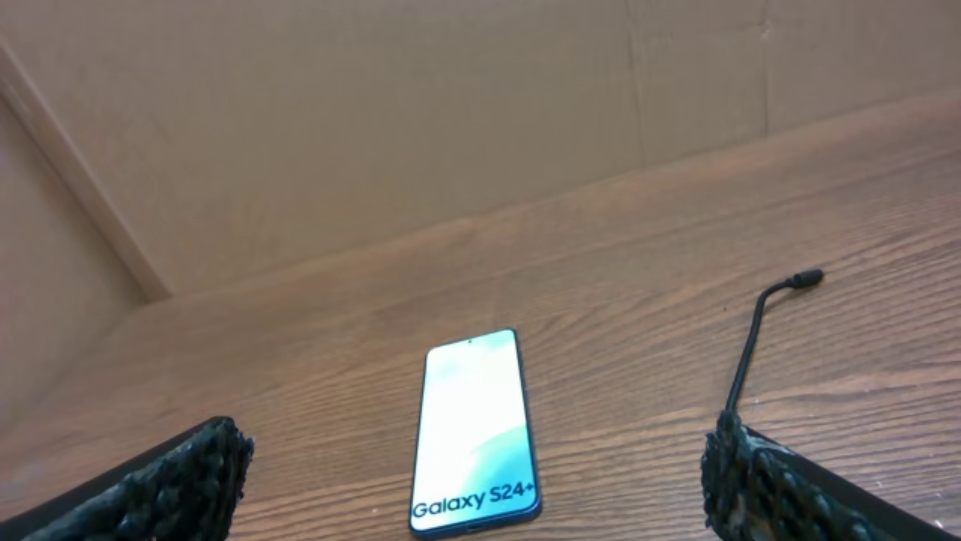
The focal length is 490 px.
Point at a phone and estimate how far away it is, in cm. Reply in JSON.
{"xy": [475, 490], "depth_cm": 27.1}
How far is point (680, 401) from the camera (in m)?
0.29
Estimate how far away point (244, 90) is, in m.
0.56
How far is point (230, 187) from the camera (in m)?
0.61
